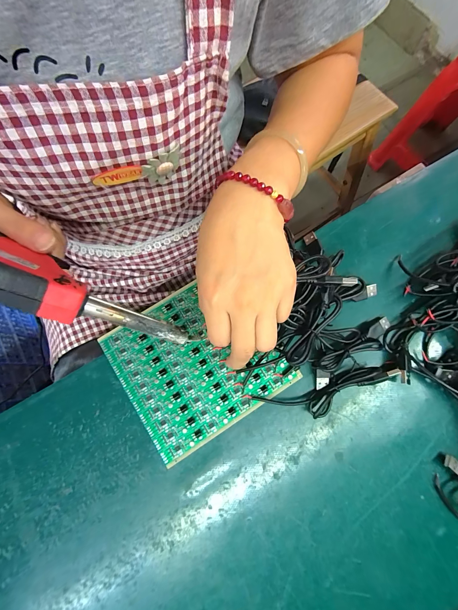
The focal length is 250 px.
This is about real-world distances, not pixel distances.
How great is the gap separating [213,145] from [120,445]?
0.30m

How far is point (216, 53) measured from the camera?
16.3 cm

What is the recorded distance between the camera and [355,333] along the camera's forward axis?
24.4cm

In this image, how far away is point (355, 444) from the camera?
24.4 centimetres

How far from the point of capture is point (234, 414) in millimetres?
245

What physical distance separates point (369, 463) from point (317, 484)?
0.05m

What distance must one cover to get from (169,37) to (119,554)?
38.8 centimetres

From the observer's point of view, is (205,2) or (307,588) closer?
(205,2)

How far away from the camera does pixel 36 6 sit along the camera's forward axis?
5.03 inches

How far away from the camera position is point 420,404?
24.9cm

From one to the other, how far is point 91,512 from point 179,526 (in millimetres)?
82

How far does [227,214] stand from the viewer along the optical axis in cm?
18.1

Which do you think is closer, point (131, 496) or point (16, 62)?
point (16, 62)

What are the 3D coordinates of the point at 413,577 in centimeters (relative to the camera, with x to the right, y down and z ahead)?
(16.1, 23.8, 22.2)

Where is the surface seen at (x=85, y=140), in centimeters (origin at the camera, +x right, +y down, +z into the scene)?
(-9.9, -11.4, 17.5)

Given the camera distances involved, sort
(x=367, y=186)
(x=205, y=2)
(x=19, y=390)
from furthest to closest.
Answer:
(x=367, y=186) > (x=19, y=390) > (x=205, y=2)

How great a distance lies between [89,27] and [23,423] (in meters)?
0.31

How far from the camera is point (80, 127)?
0.554 feet

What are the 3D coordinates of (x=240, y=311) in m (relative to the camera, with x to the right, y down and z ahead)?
(0.008, 0.005, 0.183)

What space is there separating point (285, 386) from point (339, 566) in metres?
0.16

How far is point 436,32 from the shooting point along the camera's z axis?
1.11 metres

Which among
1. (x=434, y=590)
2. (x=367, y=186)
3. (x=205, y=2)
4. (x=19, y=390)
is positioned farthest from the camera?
(x=367, y=186)

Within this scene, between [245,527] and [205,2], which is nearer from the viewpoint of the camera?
[205,2]
